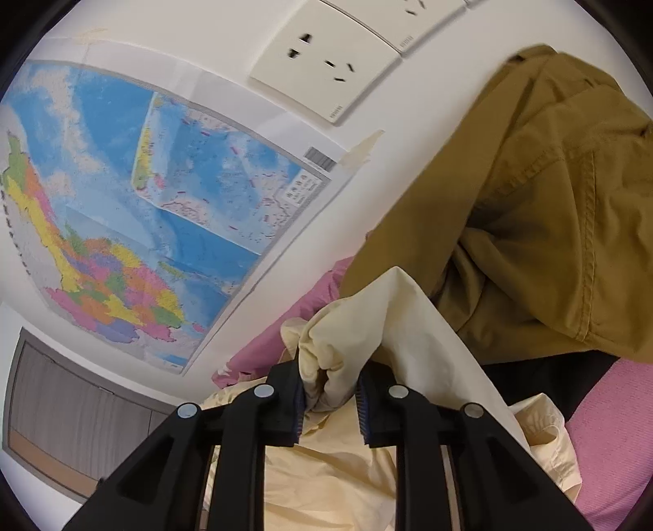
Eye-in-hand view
Where in the image can you see a map? Answer: x=142, y=204
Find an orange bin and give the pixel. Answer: no orange bin in this image
I need to know: is the point at x=298, y=75 over 20 cm from the camera? (yes/no) Answer: no
Point to the cream jacket. Answer: x=367, y=326
Which is closer to where the photo was taken from, the point at x=194, y=144 or the point at x=323, y=395? Answer: point at x=323, y=395
What depth would a depth sensor at the camera report for the mustard-brown garment at x=530, y=224 (cm)? Just the number. Answer: 10.5
